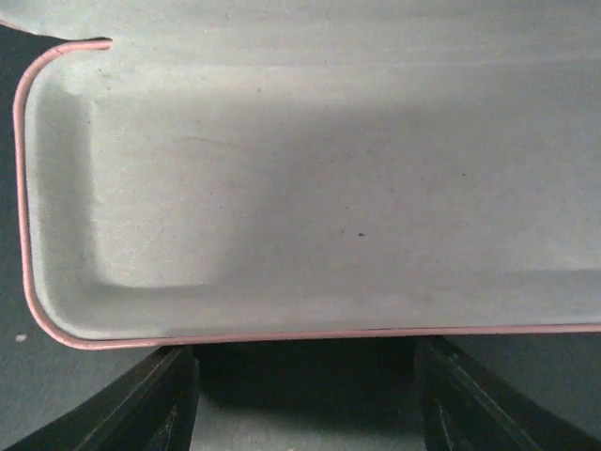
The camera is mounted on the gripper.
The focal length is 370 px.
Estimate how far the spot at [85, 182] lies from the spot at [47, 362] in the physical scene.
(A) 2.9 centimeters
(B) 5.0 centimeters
B
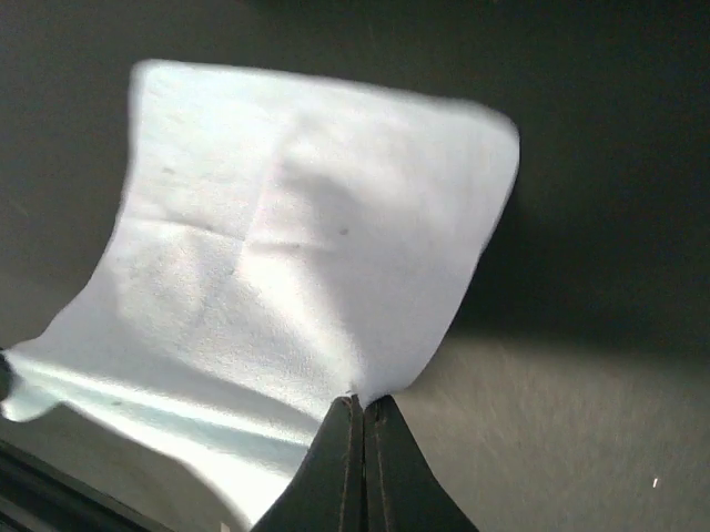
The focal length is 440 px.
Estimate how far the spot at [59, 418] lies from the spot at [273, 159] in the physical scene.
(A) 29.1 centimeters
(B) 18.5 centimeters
B
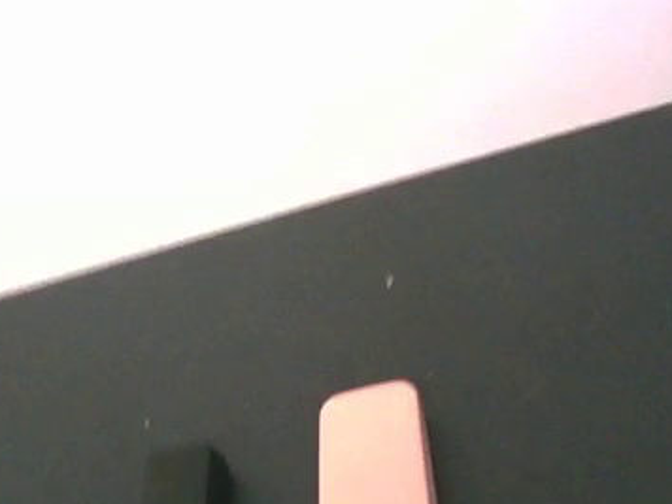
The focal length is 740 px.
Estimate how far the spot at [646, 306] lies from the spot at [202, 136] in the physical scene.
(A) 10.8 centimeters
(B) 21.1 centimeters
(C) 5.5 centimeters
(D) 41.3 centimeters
D
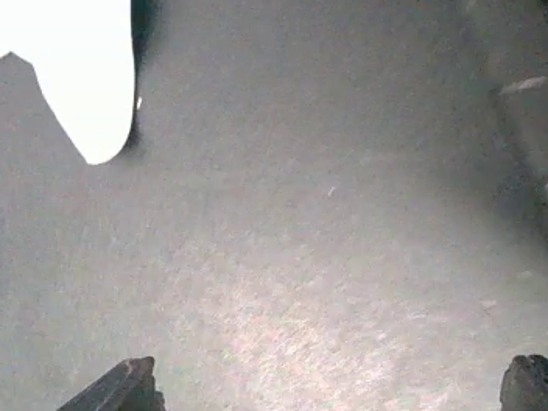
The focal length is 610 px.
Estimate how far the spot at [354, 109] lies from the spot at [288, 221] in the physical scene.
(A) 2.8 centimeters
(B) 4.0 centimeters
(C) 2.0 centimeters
B
